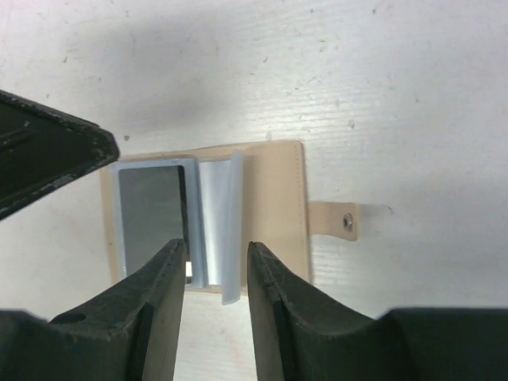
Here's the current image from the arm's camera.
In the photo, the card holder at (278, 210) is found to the right of the gripper.
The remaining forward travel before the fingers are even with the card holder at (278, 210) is 3.1 in.
